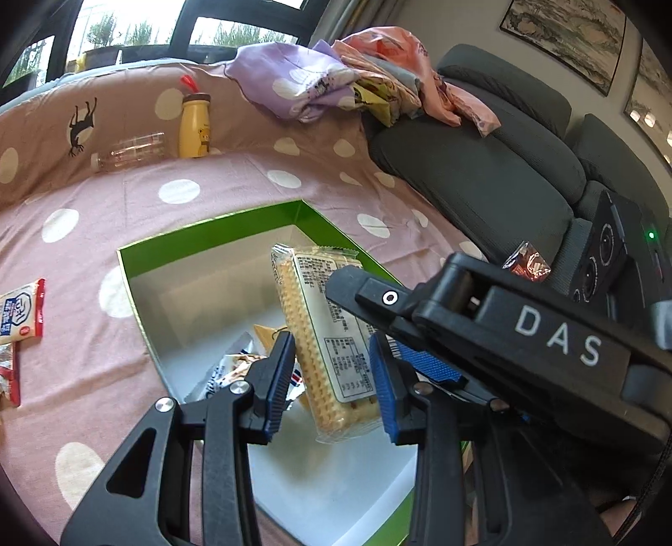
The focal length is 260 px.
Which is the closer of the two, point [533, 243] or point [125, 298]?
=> Point [125, 298]
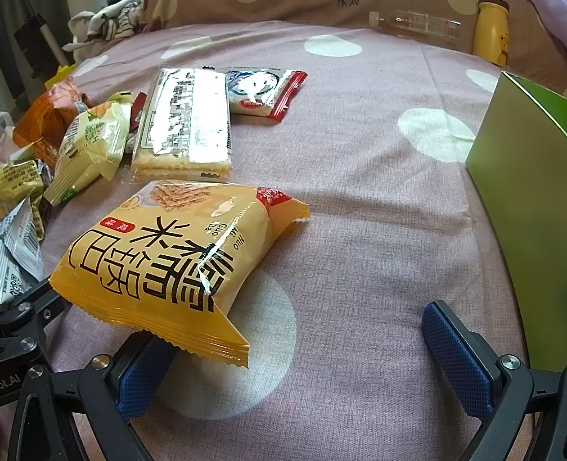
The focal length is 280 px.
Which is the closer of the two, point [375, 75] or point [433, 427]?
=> Point [433, 427]
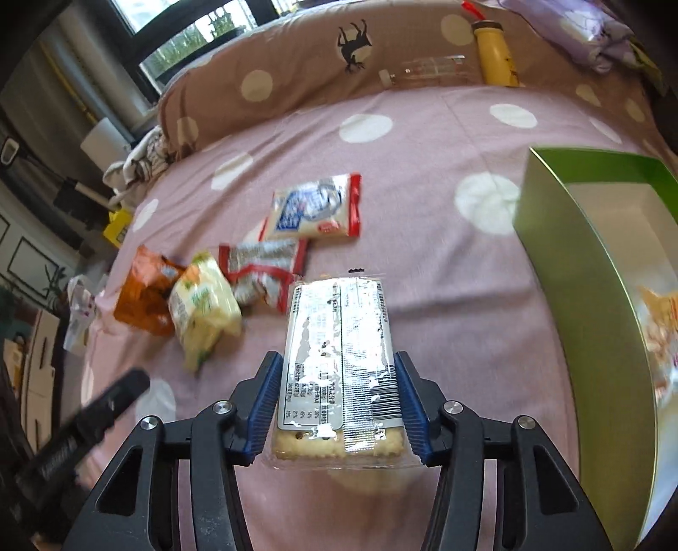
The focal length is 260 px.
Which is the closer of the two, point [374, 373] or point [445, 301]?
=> Point [374, 373]
